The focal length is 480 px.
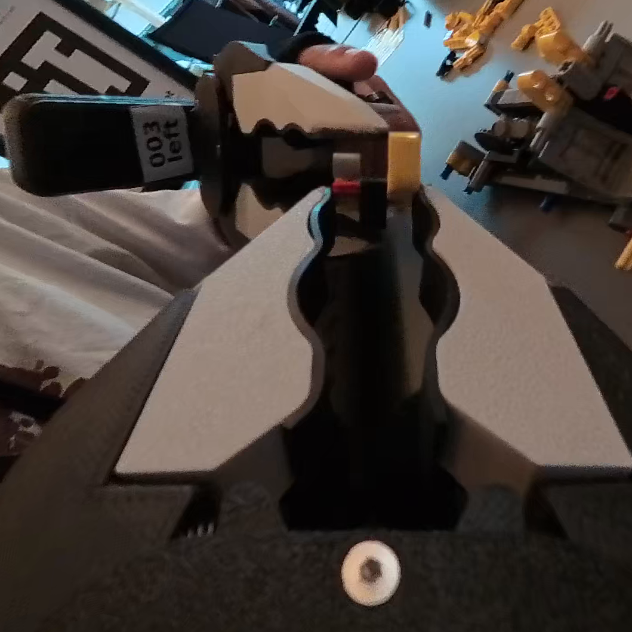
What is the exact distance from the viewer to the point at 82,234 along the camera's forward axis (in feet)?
1.254

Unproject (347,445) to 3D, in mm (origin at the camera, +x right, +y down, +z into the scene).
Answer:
(18, 59, 245)

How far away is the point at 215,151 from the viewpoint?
0.233 m

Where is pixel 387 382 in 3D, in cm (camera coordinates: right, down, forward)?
(4.0, 3.2, 25.6)

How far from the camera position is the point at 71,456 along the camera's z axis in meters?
0.074

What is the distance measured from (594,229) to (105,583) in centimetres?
19.6

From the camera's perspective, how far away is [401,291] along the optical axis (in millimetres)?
290

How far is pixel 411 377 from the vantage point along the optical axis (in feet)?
0.826

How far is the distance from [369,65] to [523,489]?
0.198 meters

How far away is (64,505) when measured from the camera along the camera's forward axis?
2.71 inches

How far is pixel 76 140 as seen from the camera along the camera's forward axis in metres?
0.226

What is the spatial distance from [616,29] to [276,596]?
28.1cm

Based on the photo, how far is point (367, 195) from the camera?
0.131 m

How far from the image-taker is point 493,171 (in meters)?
0.236

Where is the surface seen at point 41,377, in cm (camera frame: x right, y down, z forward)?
(-14.6, 2.9, 29.6)
